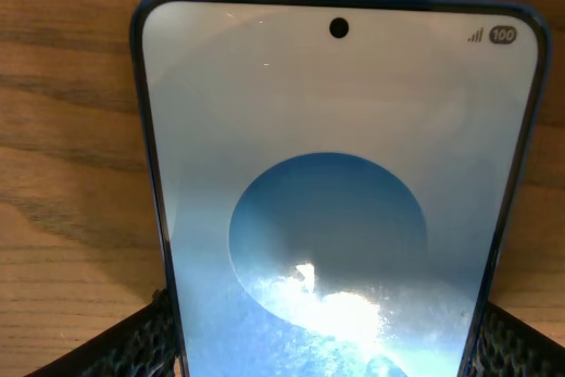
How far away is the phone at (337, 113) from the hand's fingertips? Roughly 0.057m.
